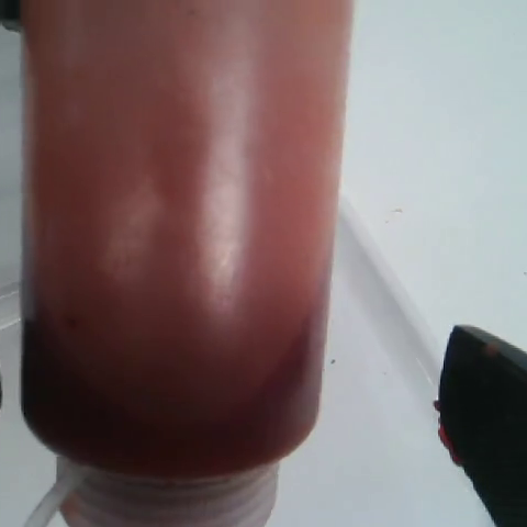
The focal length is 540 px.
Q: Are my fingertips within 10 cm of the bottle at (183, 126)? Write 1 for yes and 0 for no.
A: 1
